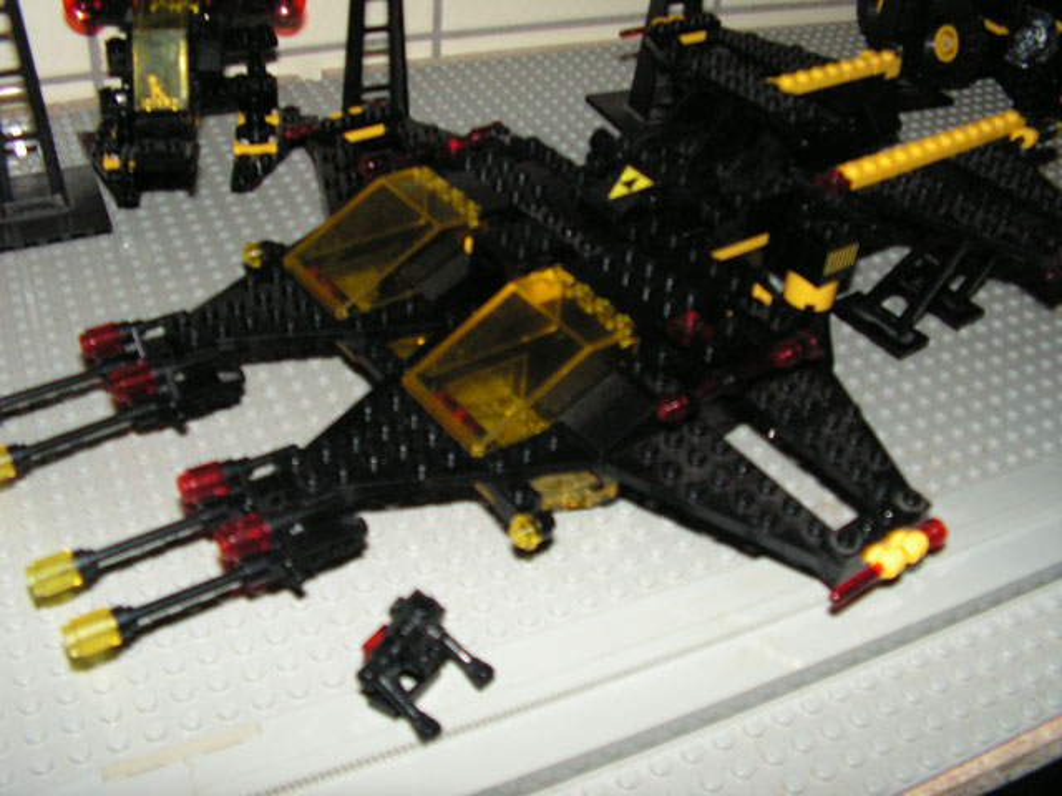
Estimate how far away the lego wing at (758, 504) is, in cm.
27.3
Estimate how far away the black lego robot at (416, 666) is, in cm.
24.2
